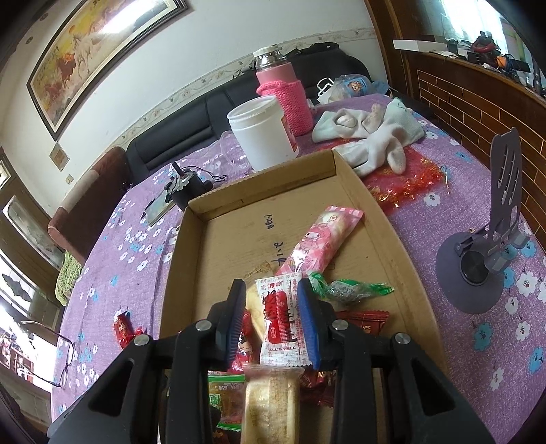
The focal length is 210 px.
Looking through the camera, the spot at (399, 115) is about 21.7 cm away.
The range from the camera to the spot at (309, 221) is 22.0 cm.
From where the picture was taken, the spot at (131, 183) is about 142.4 cm away.
Of the spot at (293, 151) and the spot at (312, 192), the lower depth value goes to the spot at (312, 192).
Judging by eye, the spot at (413, 165) is 20.5 cm from the camera.
The distance between the camera and the spot at (223, 394) comes out to 10.4 cm.
